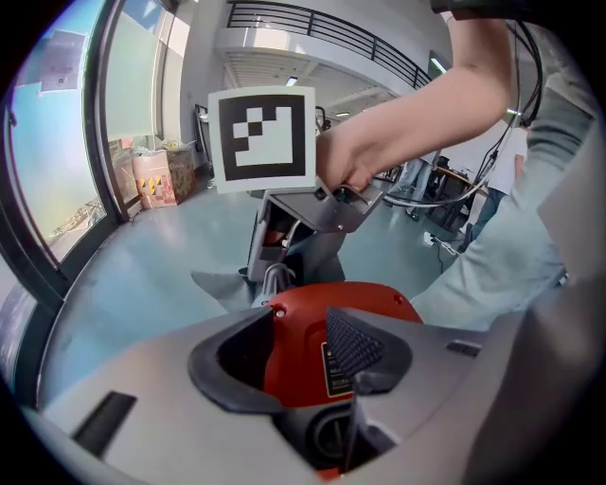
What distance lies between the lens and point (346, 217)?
12.9cm

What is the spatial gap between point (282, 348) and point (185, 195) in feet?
5.96

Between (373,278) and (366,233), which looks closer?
(373,278)

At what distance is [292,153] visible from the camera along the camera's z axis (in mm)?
74

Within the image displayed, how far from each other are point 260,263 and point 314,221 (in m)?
0.07

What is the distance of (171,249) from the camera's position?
676mm

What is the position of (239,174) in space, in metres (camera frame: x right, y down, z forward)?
(-0.037, -0.038, 0.075)

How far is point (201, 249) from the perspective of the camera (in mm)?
729

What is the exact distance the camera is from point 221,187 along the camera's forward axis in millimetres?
77

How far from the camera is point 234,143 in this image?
66 mm

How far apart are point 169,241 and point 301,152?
1080 mm

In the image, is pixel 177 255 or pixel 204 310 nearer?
pixel 204 310

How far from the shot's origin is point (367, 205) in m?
0.14

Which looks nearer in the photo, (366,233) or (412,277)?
(412,277)

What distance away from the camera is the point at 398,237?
1170mm

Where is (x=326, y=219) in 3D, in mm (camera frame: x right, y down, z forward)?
(18, -17, 111)

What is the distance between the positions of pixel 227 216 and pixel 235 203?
0.26 meters
